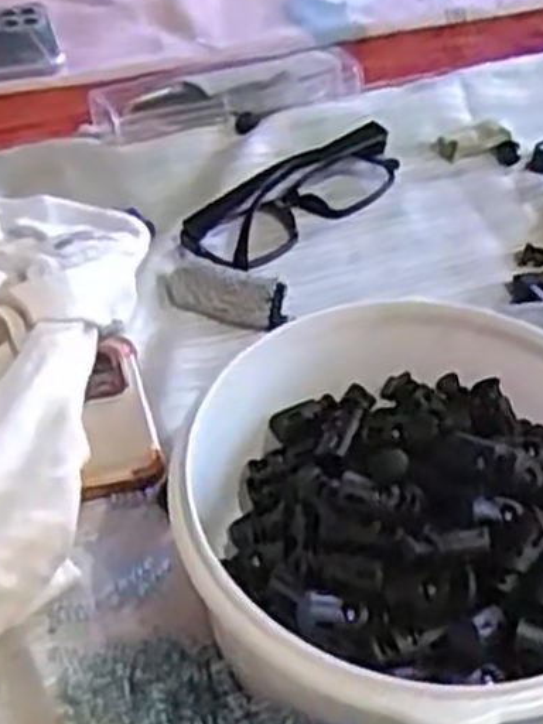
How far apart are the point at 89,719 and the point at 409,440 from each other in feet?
0.48

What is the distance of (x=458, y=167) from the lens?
1.989 ft

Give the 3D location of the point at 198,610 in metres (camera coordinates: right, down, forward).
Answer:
(-0.026, 0.089, 0.387)

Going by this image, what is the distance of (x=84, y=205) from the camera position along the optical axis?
0.54m

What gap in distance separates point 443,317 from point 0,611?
189 mm

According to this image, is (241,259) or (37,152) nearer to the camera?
(241,259)

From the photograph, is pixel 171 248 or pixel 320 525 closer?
pixel 320 525

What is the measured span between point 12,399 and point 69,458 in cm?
3.3

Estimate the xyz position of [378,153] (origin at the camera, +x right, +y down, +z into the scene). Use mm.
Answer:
(59, -116, 588)

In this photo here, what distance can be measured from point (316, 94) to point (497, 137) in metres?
0.11

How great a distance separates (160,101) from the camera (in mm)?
610

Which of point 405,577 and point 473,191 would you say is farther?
point 473,191

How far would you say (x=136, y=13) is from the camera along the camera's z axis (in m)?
0.80

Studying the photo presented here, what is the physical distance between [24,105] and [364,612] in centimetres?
47.0

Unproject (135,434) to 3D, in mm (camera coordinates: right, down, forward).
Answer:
(-56, 30, 442)

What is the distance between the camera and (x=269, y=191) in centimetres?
55.4

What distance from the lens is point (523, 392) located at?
1.326ft

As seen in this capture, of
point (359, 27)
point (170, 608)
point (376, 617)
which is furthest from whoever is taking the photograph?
point (359, 27)

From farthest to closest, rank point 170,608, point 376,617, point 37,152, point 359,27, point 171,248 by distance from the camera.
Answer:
point 359,27, point 37,152, point 171,248, point 170,608, point 376,617

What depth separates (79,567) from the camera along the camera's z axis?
405mm

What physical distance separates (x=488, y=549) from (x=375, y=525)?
37 mm

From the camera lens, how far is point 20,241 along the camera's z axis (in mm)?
506

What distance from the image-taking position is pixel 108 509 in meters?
0.43
